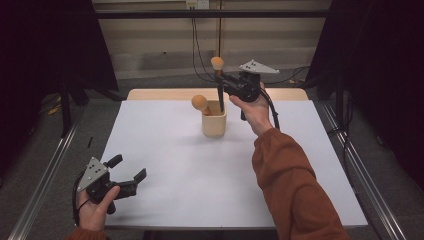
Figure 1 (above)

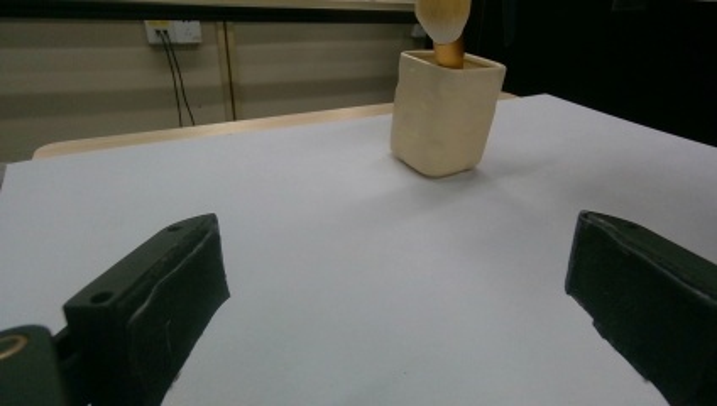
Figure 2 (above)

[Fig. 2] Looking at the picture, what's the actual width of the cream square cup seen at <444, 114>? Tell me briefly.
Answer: Close to 0.094m.
